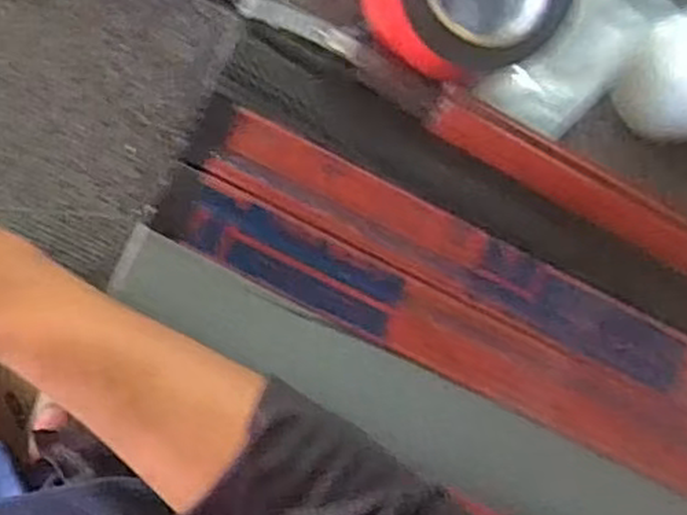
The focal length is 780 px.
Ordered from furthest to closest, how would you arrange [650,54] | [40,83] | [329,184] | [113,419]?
[650,54] > [329,184] > [40,83] > [113,419]

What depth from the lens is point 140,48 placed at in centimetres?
50.2

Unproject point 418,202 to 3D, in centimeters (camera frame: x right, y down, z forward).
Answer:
(4.2, -3.7, 55.3)

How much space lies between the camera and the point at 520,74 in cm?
60.2

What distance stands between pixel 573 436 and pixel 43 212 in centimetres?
38.6

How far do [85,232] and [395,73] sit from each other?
0.229 m

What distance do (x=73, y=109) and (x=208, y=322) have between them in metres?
0.165

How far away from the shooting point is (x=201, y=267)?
502 mm

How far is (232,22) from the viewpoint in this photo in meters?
0.508

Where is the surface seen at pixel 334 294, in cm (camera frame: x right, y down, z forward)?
(-1.1, 2.4, 53.9)

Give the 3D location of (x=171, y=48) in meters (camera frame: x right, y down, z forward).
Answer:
(-0.115, -0.140, 0.509)

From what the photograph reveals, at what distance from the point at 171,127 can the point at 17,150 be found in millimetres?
103

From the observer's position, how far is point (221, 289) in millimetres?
508

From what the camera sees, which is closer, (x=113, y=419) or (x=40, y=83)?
(x=113, y=419)

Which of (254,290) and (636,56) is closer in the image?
(254,290)

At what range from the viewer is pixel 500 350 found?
0.582 metres

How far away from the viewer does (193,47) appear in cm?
51.4

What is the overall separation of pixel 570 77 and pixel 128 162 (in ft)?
1.048

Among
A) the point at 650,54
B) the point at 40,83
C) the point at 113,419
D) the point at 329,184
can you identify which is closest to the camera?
the point at 113,419

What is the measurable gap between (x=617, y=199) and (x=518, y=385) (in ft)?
0.468

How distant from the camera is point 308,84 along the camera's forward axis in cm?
52.4

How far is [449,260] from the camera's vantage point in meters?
0.566
